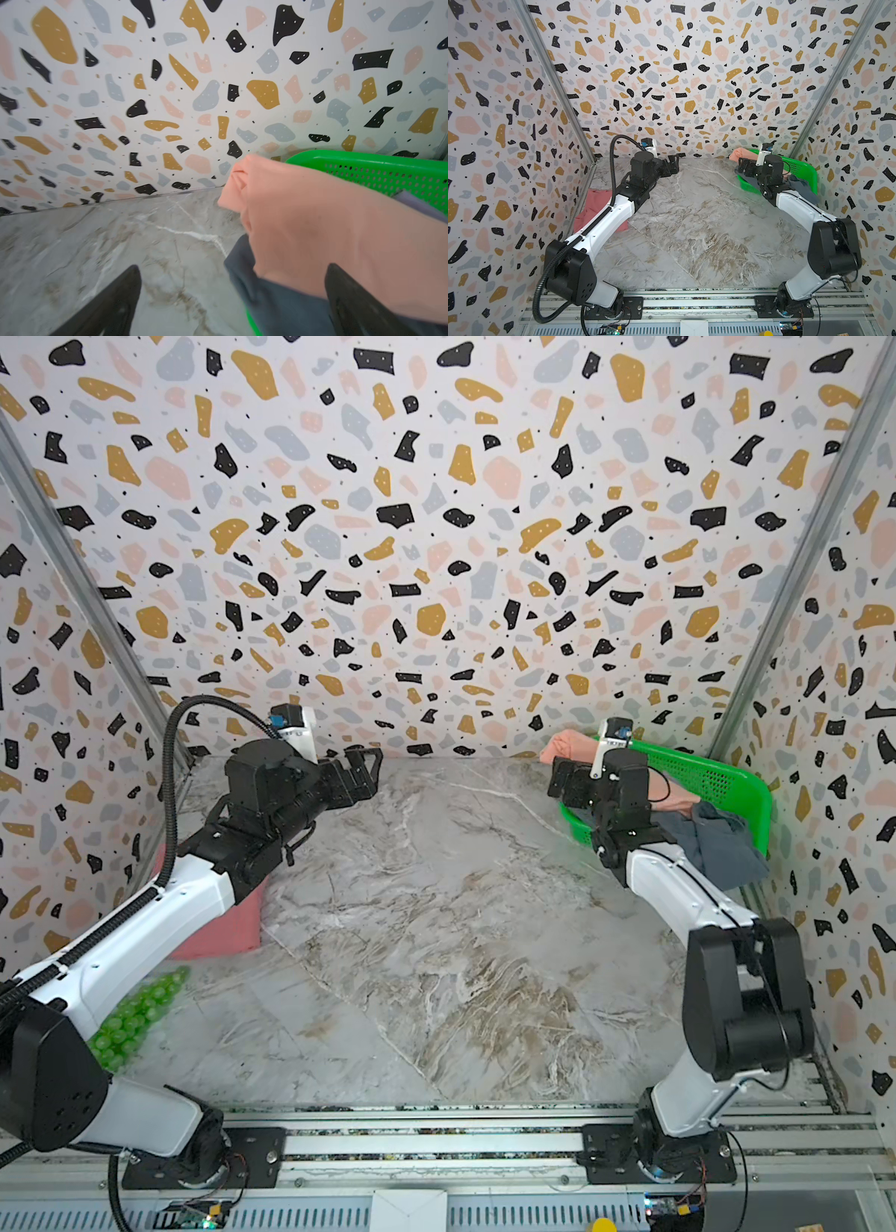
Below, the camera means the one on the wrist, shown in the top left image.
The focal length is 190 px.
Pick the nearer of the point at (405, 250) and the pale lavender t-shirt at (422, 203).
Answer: point at (405, 250)
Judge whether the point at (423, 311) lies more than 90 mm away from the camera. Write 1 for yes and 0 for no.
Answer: 1
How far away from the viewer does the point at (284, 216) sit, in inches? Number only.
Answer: 7.2
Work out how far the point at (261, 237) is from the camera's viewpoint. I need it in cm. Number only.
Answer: 18.1
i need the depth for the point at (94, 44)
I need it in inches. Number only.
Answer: 11.2
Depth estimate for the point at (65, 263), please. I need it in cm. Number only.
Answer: 42.4
